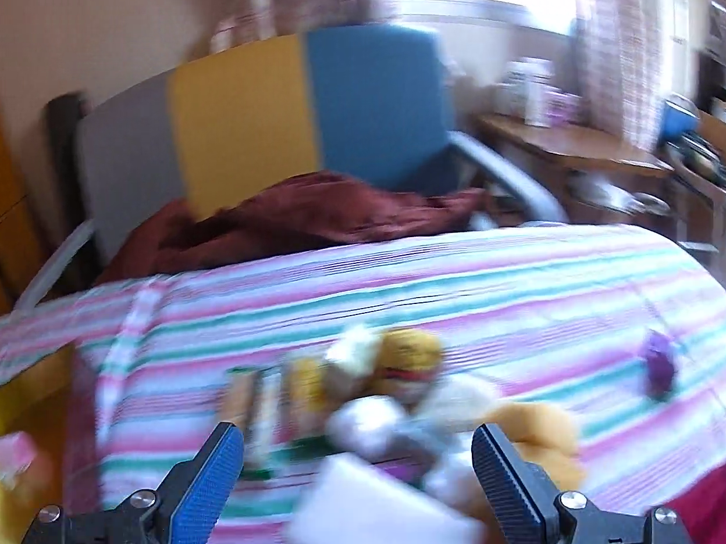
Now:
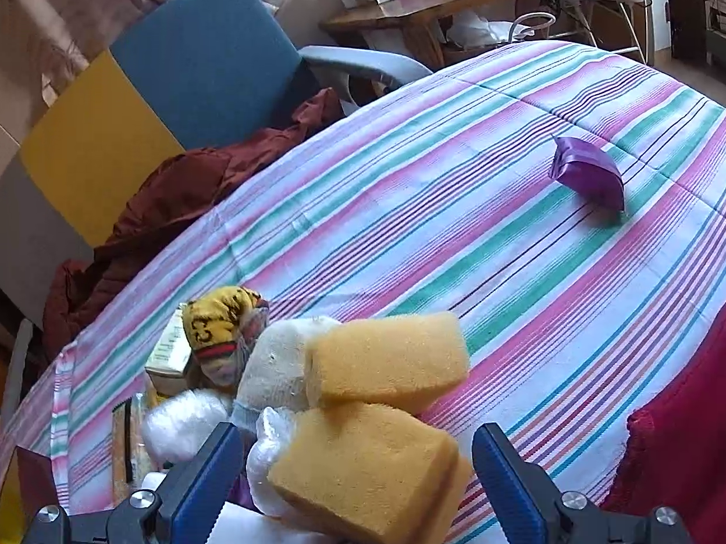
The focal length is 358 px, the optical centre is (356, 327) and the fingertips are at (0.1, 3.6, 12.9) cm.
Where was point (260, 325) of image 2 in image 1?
[443, 371]
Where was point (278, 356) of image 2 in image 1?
[466, 401]
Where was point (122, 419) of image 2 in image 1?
[247, 383]
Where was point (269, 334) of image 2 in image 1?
[458, 383]
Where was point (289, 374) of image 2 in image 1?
[471, 416]
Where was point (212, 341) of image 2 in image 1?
[409, 368]
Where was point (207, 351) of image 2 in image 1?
[402, 373]
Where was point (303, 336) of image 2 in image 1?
[484, 394]
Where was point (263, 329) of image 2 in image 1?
[443, 375]
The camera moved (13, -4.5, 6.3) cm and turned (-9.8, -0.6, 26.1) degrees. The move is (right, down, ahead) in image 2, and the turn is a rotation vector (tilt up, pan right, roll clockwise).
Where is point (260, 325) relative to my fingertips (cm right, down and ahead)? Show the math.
In image 1: (443, 371)
Lens distortion: small
With the camera's turn undone = (443, 371) rotated by (9.8, 0.6, -26.1) degrees = (444, 268)
Parallax in x = 444 - 260 = 184 px
Pixels from centre = 444 - 356 = 88 px
Depth = (focal length * move right - pixels from centre * move ahead) / parallax = (358 * 13 - 88 * 6.3) / 184 = (4654 - 554.4) / 184 = 4099.6 / 184 = 22.3 cm
Right of the camera = (x - centre x) * depth / focal length = (260 - 356) * 22.3 / 358 = -6.0 cm
Down from the camera = (y - centre y) * depth / focal length = (325 - 327) * 22.3 / 358 = -0.1 cm
Offset = (right, down, depth) - fingertips = (-6.0, -0.1, 22.3) - (0.1, 3.6, 12.9) = (-6.1, -3.7, 9.4) cm
Is that point where the fingertips would close? no
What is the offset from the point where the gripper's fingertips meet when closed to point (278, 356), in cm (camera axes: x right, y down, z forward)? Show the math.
In image 1: (466, 401)
Lens distortion: small
With the camera's turn undone = (466, 401) rotated by (9.8, 0.6, -26.1) degrees = (477, 285)
Parallax in x = 477 - 278 = 199 px
Pixels from centre = 477 - 356 = 121 px
Depth = (focal length * move right - pixels from centre * move ahead) / parallax = (358 * 13 - 121 * 6.3) / 199 = (4654 - 762.3) / 199 = 3891.7 / 199 = 19.6 cm
Right of the camera = (x - centre x) * depth / focal length = (278 - 356) * 19.6 / 358 = -4.3 cm
Down from the camera = (y - centre y) * depth / focal length = (356 - 327) * 19.6 / 358 = 1.6 cm
Offset = (right, down, depth) - fingertips = (-4.3, 1.6, 19.6) - (0.1, 3.6, 12.9) = (-4.4, -2.0, 6.7) cm
Is that point where the fingertips would close? no
